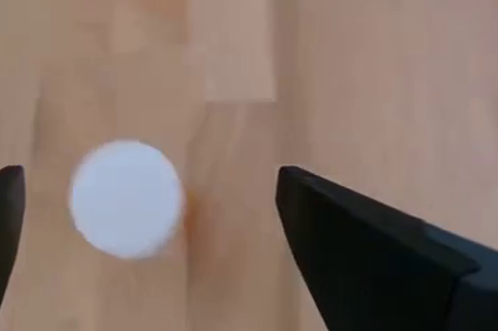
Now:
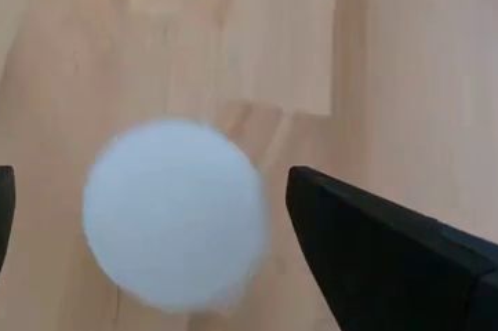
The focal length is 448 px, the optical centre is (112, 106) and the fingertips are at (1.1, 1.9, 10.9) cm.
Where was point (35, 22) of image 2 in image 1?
[51, 76]
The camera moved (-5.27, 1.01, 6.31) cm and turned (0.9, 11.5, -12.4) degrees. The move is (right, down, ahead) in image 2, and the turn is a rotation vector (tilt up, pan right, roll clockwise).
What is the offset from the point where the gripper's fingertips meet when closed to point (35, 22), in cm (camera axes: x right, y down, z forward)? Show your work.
Match in image 1: (51, 76)
Lens distortion: small
With the camera's turn undone = (51, 76) rotated by (-0.9, -11.5, 12.4) degrees = (-36, 59)
Disparity in x = -36 − 35 = -71 px
Pixels from centre = -36 − 112 = -148 px
Depth = (focal length × move right − pixels from centre × move ahead) / disparity = (448 × (-5.27) − (-148) × 6.31) / (-71) = (-2360.96 − (-933.88)) / (-71) = -1427.08 / (-71) = 20.1 cm
Right of the camera = (x − centre x) × depth / focal length = (35 − 112) × 20.1 / 448 = -3.5 cm
Down from the camera = (y − centre y) × depth / focal length = (22 − 106) × 20.1 / 448 = -3.8 cm
From the fingertips = (right, down, depth) − fingertips = (-3.5, -3.8, 20.1) − (1.1, 1.9, 10.9) = (-4.6, -5.7, 9.2) cm
Between the fingers? no
